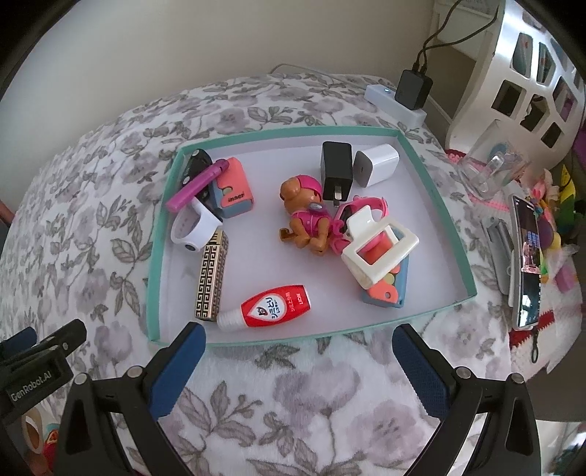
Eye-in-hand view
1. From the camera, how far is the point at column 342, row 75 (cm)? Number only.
37.9
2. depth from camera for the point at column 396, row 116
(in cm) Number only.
30.5
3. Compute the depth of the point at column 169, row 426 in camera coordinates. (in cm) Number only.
13.9
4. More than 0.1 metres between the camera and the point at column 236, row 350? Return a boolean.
true
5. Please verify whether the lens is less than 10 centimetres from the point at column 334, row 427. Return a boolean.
false
